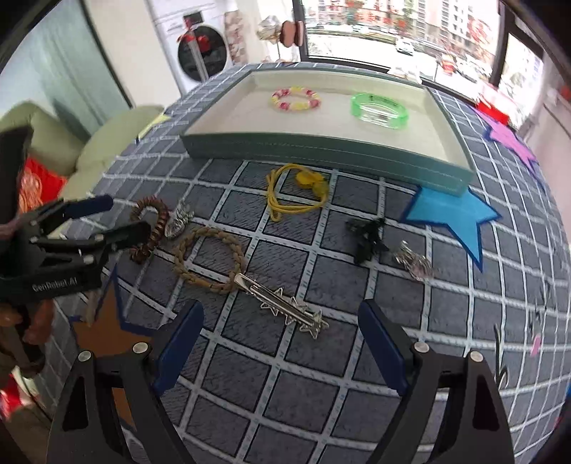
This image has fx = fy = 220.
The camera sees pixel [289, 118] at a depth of 9 in.
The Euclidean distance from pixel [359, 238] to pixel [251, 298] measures 3 in.
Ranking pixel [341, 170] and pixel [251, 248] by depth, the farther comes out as pixel [341, 170].
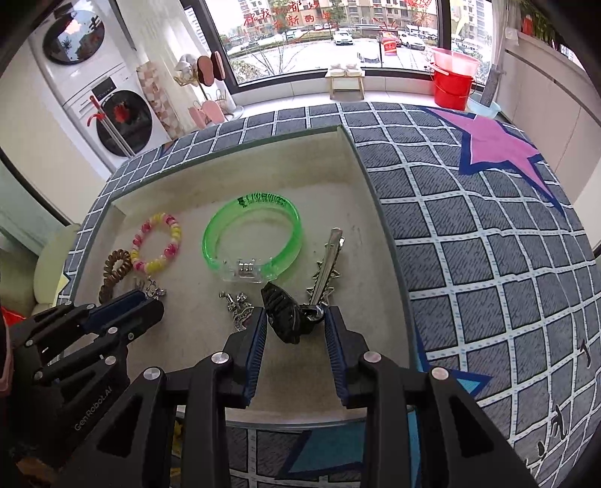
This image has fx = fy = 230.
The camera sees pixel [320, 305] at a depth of 5 in.
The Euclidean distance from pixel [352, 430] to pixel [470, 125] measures 14 in.
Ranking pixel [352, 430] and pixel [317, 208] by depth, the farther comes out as pixel [317, 208].
